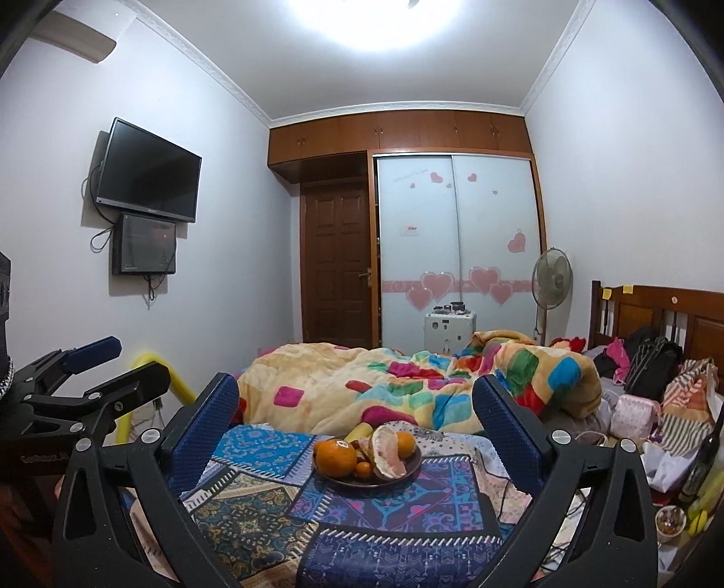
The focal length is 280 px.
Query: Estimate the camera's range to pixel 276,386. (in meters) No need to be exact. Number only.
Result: 0.9
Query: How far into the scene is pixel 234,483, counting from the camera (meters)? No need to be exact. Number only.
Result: 0.4
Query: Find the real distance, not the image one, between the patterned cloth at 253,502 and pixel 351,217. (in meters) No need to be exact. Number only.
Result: 2.9
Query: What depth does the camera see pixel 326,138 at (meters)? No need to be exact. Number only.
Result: 2.3
